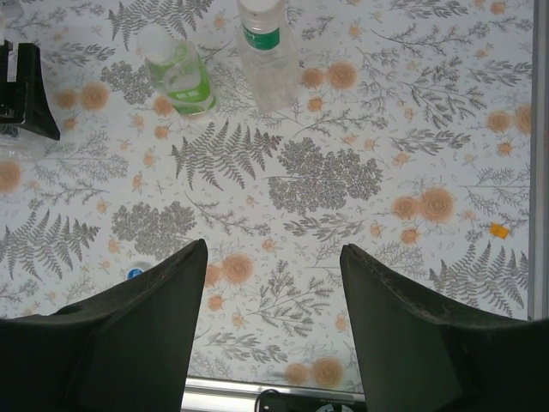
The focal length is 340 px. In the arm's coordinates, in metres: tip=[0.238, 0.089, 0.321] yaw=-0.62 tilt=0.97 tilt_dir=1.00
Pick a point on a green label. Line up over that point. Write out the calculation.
Green label: at (263, 42)
Going straight down, the gripper lands at: (291, 240)
Error right in the image ~ -0.022 m
Error up in the image ~ 0.186 m
Image right, in the arm's axes = (cos(yaw), sin(yaw)) = (cos(-0.62), sin(-0.62)) = (0.814, -0.581)
Image up, in the arm's axes = (-sin(yaw), cos(yaw)) = (0.581, 0.814)
Move = error right * image right + error up * image up = -0.022 * (0.814, -0.581) + 0.186 * (0.581, 0.814) = (0.090, 0.164) m
Target = tip + move = (0.238, 0.089) + (0.090, 0.164) = (0.328, 0.253) m
Length of the move = sqrt(0.090**2 + 0.164**2) = 0.187 m
Already lined up (within 0.02 m)? 0.187 >= 0.02, so no
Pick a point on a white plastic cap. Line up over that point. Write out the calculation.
White plastic cap: at (155, 42)
Going straight down, the gripper lands at: (291, 240)
Error right in the image ~ -0.127 m
Error up in the image ~ 0.190 m
Image right, in the arm's axes = (cos(yaw), sin(yaw)) = (cos(-0.62), sin(-0.62)) = (0.814, -0.581)
Image up, in the arm's axes = (-sin(yaw), cos(yaw)) = (0.581, 0.814)
Move = error right * image right + error up * image up = -0.127 * (0.814, -0.581) + 0.190 * (0.581, 0.814) = (0.007, 0.228) m
Target = tip + move = (0.238, 0.089) + (0.007, 0.228) = (0.245, 0.317) m
Length of the move = sqrt(0.007**2 + 0.228**2) = 0.228 m
Already lined up (within 0.02 m)? 0.228 >= 0.02, so no
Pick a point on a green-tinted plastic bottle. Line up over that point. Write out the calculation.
Green-tinted plastic bottle: at (177, 75)
Going straight down, the gripper lands at: (291, 240)
Error right in the image ~ -0.118 m
Error up in the image ~ 0.176 m
Image right, in the arm's axes = (cos(yaw), sin(yaw)) = (cos(-0.62), sin(-0.62)) = (0.814, -0.581)
Image up, in the arm's axes = (-sin(yaw), cos(yaw)) = (0.581, 0.814)
Move = error right * image right + error up * image up = -0.118 * (0.814, -0.581) + 0.176 * (0.581, 0.814) = (0.006, 0.212) m
Target = tip + move = (0.238, 0.089) + (0.006, 0.212) = (0.244, 0.301) m
Length of the move = sqrt(0.006**2 + 0.212**2) = 0.212 m
Already lined up (within 0.02 m)? 0.212 >= 0.02, so no
